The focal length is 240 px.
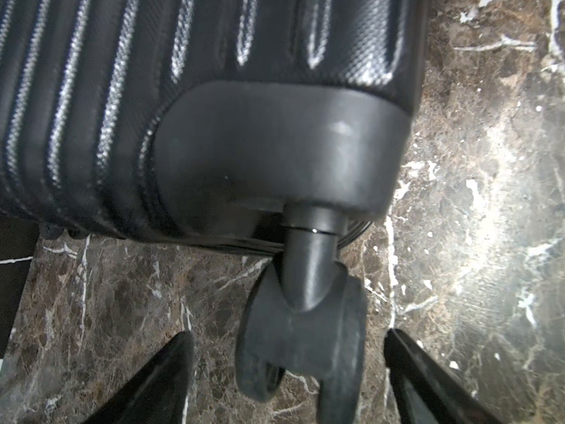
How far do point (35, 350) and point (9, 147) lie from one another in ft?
1.50

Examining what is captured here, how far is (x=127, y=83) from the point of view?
72 mm

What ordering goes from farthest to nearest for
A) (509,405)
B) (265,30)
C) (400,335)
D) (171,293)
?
1. (171,293)
2. (509,405)
3. (400,335)
4. (265,30)

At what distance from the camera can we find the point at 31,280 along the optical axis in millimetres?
383

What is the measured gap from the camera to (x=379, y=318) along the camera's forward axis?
24.2cm

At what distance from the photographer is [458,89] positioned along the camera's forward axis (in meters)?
0.24

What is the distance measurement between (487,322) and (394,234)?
0.11 m

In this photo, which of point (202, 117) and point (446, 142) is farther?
point (446, 142)

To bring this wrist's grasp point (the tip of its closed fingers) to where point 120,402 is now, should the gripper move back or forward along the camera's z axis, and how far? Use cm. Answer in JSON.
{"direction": "back", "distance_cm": 3.3}

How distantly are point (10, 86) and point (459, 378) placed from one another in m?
0.34

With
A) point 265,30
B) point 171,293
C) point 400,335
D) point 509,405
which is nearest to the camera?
point 265,30

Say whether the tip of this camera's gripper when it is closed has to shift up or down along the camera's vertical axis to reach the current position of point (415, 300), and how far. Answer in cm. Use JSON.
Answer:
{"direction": "down", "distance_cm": 3.4}

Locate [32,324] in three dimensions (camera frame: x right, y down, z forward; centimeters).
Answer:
(-38.1, 16.0, 37.3)

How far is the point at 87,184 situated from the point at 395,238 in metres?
0.25

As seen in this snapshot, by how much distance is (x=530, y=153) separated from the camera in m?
0.22

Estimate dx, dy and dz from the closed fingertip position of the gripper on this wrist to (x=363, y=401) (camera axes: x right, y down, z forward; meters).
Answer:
(0.078, 0.129, 0.143)

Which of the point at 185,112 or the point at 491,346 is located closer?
the point at 185,112

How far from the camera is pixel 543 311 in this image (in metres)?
0.21

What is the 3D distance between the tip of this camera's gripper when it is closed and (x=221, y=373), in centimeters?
23.8

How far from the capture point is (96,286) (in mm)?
347

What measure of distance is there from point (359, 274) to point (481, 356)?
0.12 m

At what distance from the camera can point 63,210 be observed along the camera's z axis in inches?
3.26

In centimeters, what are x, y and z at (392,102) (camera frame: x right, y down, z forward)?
(2.8, -2.6, 5.9)

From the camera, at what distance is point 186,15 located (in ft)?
0.22

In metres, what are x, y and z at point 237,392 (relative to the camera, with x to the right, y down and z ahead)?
(-0.051, 0.192, 0.276)

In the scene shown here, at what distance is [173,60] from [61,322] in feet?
1.49

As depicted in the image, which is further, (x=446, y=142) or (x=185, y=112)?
(x=446, y=142)
